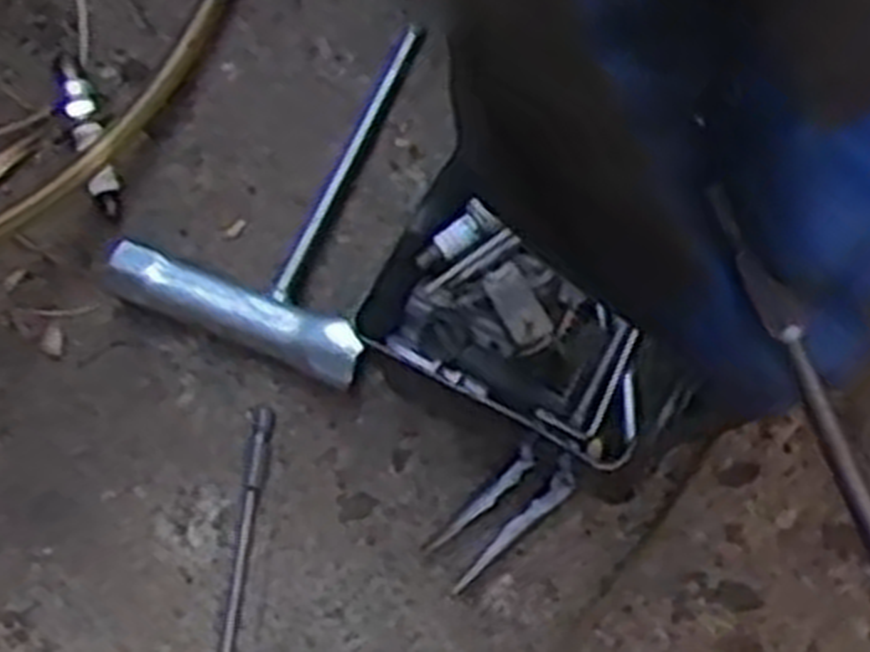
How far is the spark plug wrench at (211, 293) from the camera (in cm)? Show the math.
Edges: (409, 24), (339, 389)
Actual span across the view ≈ 12.9 cm
Span in pixels = √((409 - 339)² + (389 - 24)²) = 372 px
Focal length ≈ 1290 px
Depth = focal length · actual span / span in pixels = 1290 · 12.9 / 372 = 44.7 cm
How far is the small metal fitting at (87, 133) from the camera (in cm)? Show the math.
Edges: (64, 54), (112, 220)
Actual span across the view ≈ 6.0 cm
Span in pixels = √((112 - 64)² + (220 - 54)²) = 173 px
Depth = focal length · actual span / span in pixels = 1290 · 6.0 / 173 = 44.7 cm
